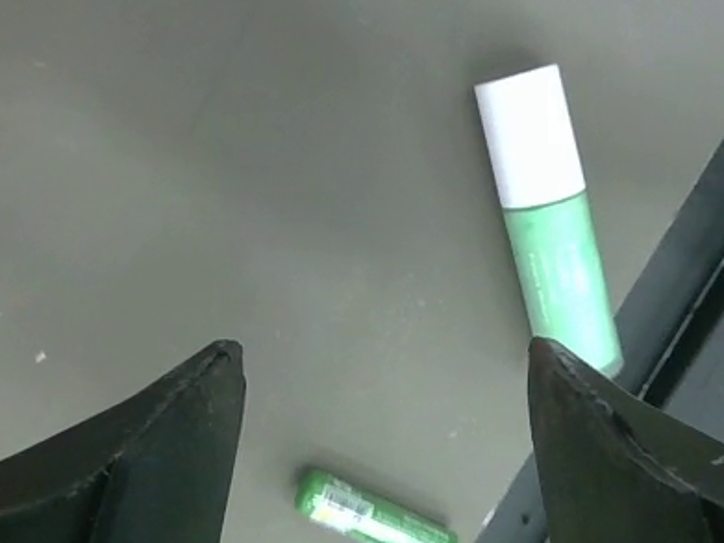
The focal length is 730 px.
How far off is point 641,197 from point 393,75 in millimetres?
110

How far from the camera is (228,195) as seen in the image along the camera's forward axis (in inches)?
10.68

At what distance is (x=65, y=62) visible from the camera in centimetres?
25.7

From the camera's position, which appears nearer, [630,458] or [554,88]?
[630,458]

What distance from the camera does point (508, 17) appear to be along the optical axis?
26.5 cm

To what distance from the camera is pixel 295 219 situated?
0.275 meters

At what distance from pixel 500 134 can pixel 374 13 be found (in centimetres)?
6.3

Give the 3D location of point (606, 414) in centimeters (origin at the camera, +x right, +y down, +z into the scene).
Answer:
(3.4, 2.0, 10.0)

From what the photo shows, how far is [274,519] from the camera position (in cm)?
30.2

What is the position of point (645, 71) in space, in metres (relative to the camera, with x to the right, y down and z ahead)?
(0.109, -0.077, 0.273)

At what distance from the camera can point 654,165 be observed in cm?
28.1

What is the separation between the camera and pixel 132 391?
28.5 cm

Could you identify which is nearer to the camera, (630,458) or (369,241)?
(630,458)

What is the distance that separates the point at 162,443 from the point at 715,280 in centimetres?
27.5

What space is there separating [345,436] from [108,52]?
0.563ft

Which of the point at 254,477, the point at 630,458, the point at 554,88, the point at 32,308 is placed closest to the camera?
the point at 630,458

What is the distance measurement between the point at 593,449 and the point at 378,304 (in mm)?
188

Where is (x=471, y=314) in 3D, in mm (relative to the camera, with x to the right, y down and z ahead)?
(44, 17, 289)

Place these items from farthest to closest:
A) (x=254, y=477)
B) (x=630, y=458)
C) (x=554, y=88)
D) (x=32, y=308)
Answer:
(x=254, y=477) > (x=32, y=308) > (x=554, y=88) > (x=630, y=458)

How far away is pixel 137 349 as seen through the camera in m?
0.282

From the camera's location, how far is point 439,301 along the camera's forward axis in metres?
0.287

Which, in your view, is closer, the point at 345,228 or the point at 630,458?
the point at 630,458

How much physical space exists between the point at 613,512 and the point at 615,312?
8.50 inches
